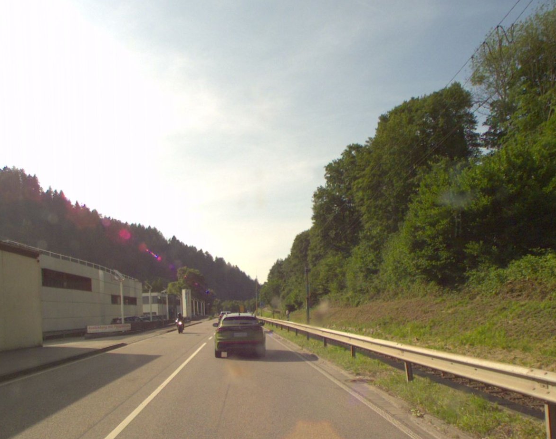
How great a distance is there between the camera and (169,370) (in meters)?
11.7

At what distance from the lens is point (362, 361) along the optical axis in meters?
11.7

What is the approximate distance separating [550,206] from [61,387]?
95.9 feet

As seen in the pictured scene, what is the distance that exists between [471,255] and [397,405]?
80.6ft

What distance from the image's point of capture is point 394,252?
4184 cm

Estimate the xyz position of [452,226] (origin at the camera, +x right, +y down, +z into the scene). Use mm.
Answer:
(10636, 689, 30487)

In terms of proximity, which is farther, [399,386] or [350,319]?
[350,319]

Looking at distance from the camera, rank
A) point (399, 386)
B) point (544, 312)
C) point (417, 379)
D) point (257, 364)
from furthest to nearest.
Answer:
1. point (544, 312)
2. point (257, 364)
3. point (417, 379)
4. point (399, 386)

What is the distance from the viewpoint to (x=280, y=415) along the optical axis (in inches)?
249

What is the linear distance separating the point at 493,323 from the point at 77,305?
119ft

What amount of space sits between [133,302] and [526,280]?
57.3m

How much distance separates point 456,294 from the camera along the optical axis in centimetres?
3149

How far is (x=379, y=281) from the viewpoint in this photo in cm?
4699

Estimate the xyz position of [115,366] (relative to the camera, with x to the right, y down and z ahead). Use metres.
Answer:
(-4.89, 4.29, 12.83)

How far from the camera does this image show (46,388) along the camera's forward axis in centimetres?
885

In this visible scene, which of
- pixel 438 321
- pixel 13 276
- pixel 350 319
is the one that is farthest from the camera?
pixel 350 319

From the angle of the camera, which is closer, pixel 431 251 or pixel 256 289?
pixel 431 251

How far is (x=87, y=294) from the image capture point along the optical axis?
45663 millimetres

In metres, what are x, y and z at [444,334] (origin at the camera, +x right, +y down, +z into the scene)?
(8.56, 6.01, 24.49)

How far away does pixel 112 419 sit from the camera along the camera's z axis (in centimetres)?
605

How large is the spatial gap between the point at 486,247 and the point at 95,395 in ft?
88.0

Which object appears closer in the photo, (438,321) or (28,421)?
(28,421)

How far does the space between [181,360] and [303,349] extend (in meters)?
5.18
